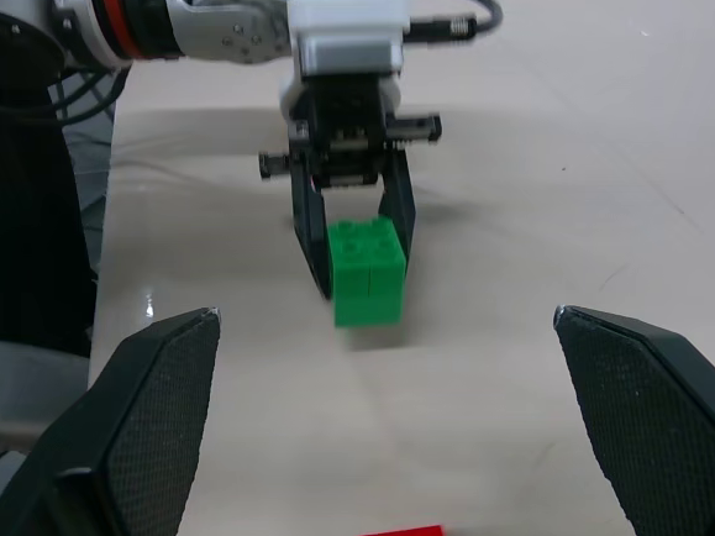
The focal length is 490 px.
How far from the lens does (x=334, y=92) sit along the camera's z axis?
23.9cm

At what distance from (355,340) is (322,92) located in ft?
0.41

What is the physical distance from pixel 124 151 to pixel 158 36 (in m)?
0.11

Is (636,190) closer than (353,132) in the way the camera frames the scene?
No

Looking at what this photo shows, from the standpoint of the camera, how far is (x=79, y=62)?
281 millimetres

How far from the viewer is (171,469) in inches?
2.80

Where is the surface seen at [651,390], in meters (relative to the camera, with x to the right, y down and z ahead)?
(0.044, 0.018, 0.073)

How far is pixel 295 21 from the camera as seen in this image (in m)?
0.22

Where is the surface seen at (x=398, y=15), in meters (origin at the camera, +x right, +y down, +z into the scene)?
(0.018, -0.110, 0.214)

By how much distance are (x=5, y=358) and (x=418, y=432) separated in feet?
1.16

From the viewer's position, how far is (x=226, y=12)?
0.853ft

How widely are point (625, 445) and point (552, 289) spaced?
21.1 cm

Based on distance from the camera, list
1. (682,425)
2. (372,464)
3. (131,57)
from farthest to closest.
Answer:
(131,57) > (372,464) > (682,425)

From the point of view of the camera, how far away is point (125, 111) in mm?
389

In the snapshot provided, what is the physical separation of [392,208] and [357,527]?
0.15 m

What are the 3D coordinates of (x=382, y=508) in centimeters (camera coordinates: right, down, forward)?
(1.0, 9.7, 19.6)

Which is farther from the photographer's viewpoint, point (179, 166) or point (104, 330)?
point (179, 166)

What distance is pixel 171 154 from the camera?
353 millimetres

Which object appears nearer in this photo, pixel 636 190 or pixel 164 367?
pixel 164 367

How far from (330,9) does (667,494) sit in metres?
0.21

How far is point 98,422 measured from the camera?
5.9 centimetres

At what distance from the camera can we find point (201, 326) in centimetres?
8.6

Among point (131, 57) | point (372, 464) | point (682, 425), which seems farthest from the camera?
point (131, 57)
